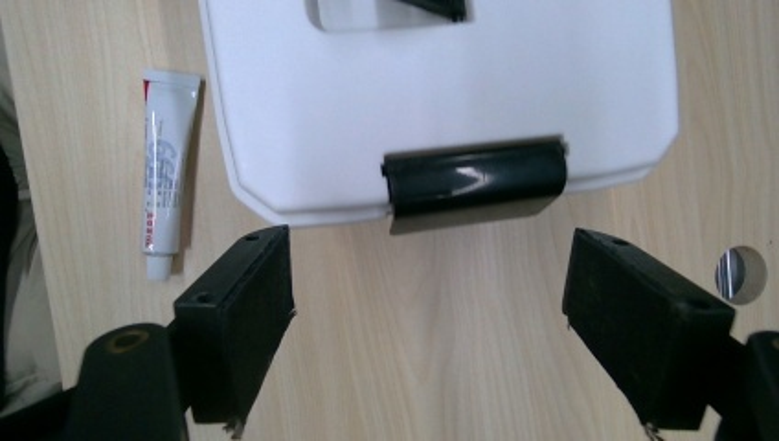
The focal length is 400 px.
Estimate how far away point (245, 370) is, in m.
0.073
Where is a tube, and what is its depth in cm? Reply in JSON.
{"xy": [168, 175], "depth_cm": 25.0}
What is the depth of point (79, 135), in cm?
25.7
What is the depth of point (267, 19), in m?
0.134
